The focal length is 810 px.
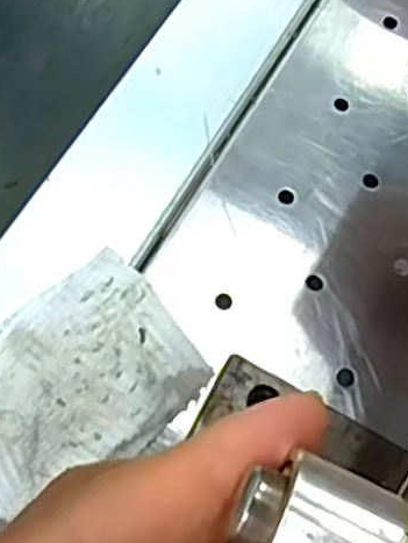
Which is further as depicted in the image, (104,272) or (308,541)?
(104,272)

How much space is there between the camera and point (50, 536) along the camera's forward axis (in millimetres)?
131

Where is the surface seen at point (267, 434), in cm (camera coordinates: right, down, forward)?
(1.1, 2.7, 14.3)

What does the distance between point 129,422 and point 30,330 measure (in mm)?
36

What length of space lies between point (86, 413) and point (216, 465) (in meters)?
0.09

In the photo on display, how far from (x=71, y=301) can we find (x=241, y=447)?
9.7 cm

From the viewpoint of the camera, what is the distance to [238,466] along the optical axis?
140 mm

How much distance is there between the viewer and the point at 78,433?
0.708 feet

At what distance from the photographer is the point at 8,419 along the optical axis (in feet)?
0.66

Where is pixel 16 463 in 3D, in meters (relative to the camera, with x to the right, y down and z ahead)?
(-0.046, 0.047, 0.205)

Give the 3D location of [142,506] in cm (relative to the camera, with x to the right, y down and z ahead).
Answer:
(-1.0, 3.7, 13.6)

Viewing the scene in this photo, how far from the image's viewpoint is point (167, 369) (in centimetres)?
21.2

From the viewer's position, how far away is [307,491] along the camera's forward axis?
13.4cm

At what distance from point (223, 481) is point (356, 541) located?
0.02m

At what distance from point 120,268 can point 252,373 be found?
4.6 centimetres

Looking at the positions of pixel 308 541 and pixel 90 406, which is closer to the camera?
pixel 308 541

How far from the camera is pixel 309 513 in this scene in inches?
5.23

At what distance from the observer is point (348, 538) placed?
13.1 cm

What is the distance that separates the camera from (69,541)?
0.431ft

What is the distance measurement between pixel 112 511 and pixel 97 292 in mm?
99
